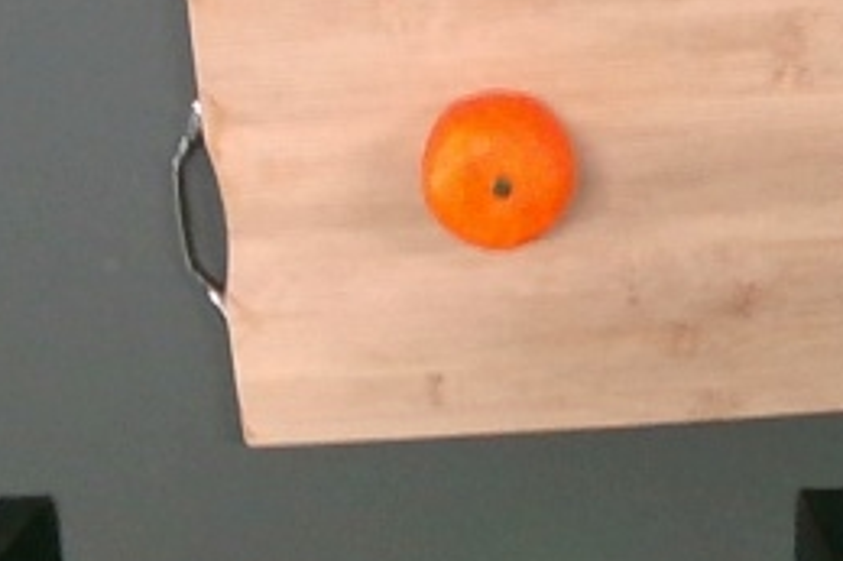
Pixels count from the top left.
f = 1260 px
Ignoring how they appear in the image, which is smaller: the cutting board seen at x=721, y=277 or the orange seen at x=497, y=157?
The orange.
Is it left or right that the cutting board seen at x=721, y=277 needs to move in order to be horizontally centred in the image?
Left.
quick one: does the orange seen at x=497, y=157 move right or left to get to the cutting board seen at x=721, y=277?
Right.
